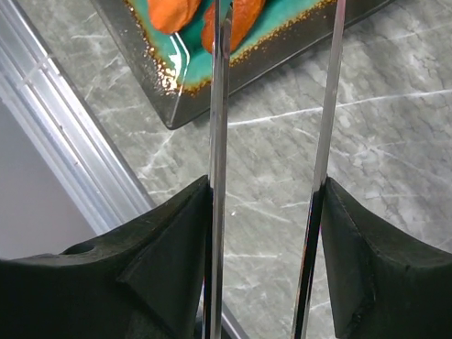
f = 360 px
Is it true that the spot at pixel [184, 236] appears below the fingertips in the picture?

Yes

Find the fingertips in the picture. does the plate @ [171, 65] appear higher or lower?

Higher

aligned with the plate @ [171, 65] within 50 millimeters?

No

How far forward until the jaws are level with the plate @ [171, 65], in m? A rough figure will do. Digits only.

0.14

